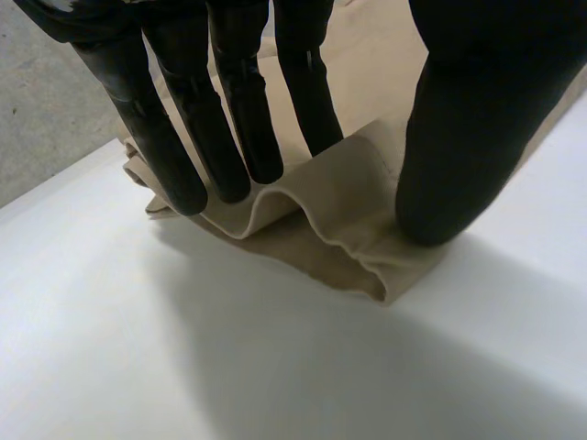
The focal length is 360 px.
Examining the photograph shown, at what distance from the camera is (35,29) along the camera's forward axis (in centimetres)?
50.3

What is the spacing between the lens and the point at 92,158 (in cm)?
53.9

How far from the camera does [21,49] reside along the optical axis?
1.639 feet

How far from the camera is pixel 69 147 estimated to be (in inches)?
22.01

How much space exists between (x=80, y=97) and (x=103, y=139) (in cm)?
6.9

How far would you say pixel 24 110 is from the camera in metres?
0.517

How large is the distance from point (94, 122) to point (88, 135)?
2.3cm

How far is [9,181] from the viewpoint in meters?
0.527

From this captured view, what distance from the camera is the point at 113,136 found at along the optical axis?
590mm

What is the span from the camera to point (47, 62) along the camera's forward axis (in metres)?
0.519

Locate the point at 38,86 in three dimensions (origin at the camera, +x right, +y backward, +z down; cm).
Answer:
(-37.2, -52.0, -19.9)

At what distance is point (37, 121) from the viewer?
52.8cm

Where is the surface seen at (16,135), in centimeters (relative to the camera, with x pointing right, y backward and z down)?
(-40.4, -51.8, -12.8)

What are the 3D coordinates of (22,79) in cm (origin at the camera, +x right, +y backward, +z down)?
(-38.7, -50.8, -20.5)
